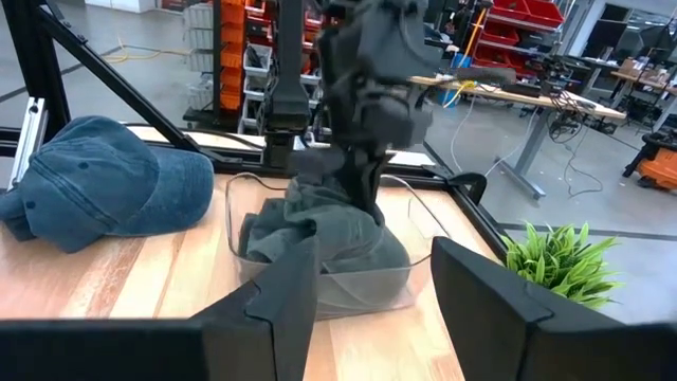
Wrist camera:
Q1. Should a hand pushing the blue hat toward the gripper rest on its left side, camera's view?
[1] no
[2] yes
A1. 2

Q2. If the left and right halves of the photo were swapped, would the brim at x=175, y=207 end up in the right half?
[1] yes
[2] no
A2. 1

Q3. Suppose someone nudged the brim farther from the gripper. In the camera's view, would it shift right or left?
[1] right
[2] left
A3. 2

